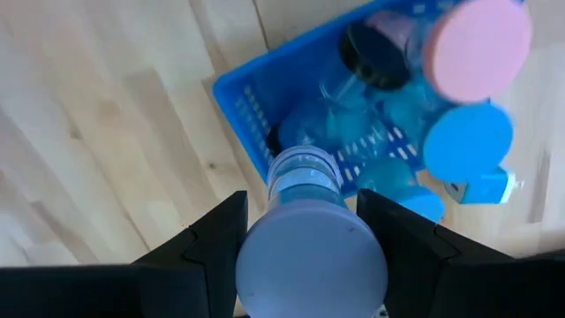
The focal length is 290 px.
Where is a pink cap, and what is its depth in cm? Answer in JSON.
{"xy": [478, 49], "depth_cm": 12.2}
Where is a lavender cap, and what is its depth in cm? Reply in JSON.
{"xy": [311, 256], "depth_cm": 7.6}
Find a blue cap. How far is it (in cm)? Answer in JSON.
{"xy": [467, 140], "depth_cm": 14.5}
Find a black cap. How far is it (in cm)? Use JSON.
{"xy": [375, 57], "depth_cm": 14.7}
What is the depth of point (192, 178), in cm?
26.7
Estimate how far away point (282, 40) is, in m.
0.214
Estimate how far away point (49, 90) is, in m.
0.229
